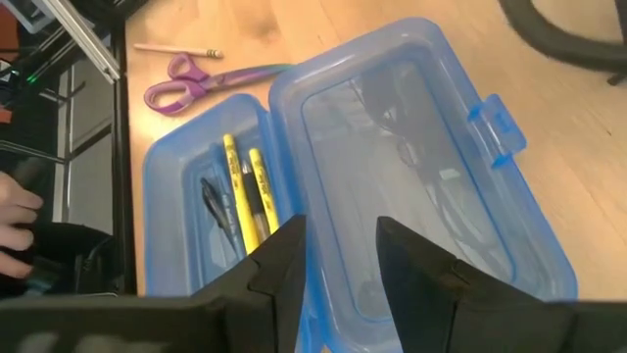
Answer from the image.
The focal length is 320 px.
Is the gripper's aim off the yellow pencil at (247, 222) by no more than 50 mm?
no
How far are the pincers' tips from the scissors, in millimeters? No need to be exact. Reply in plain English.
My estimate: 316 mm.
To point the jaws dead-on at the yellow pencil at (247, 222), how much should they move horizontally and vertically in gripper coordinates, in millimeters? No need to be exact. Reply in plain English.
Go 66 mm to the left and 71 mm down.
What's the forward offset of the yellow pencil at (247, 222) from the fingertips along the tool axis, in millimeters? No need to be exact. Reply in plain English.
135 mm along the approach axis.
